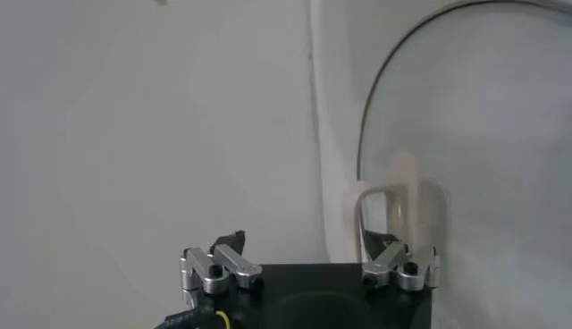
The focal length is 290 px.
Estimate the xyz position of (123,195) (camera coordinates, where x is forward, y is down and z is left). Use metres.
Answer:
(0.510, 0.049, 0.289)

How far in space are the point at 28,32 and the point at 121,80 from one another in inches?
5.54

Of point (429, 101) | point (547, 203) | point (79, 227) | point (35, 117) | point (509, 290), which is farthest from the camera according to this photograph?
point (79, 227)

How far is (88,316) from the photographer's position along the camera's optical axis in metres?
0.540

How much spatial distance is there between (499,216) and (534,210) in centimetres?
2.1

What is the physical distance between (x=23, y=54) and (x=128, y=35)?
15.5cm

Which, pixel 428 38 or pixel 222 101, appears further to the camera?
pixel 222 101

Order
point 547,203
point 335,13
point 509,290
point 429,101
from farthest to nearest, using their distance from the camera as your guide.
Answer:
point 335,13
point 429,101
point 509,290
point 547,203

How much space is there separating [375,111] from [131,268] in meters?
0.510

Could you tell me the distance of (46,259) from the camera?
1.668ft

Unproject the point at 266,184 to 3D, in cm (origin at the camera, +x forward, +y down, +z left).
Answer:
(54.8, 3.2, 4.1)

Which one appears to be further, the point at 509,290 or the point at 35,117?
the point at 35,117

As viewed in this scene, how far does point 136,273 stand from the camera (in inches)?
21.25

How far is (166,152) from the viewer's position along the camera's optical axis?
508 mm

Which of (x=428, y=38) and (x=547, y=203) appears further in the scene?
(x=428, y=38)

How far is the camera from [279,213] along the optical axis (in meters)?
0.563

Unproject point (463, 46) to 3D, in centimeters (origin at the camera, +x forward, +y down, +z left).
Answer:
(16.8, -6.9, -10.1)

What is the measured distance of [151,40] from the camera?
18.51 inches

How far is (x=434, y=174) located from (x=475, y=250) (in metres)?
0.055

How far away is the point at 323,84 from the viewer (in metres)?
0.469

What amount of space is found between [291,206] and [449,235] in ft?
1.252

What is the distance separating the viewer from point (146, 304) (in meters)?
0.554

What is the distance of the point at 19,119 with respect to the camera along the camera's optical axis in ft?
1.509
